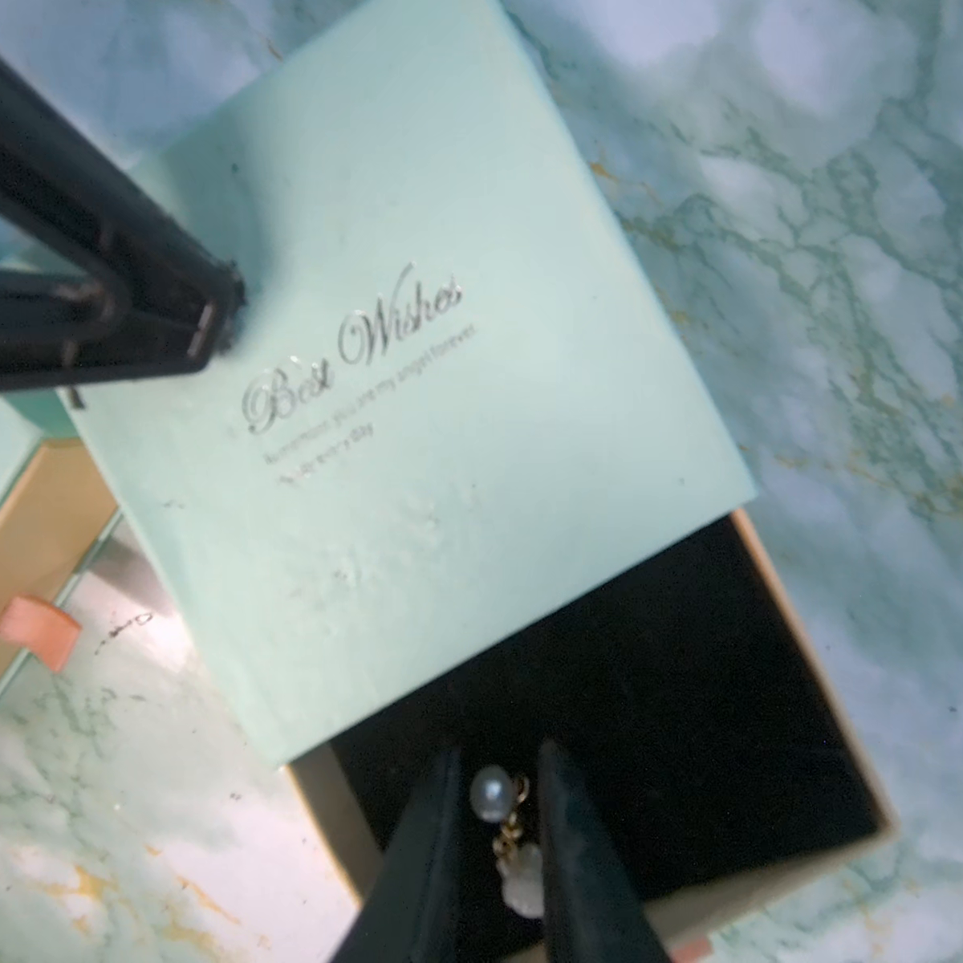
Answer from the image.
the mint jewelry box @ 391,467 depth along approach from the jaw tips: 0.015 m
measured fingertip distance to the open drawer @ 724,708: 0.042 m
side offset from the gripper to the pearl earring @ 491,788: 0.001 m right
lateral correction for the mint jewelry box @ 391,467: Left
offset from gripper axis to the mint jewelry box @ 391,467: 0.015 m left, 0.050 m up
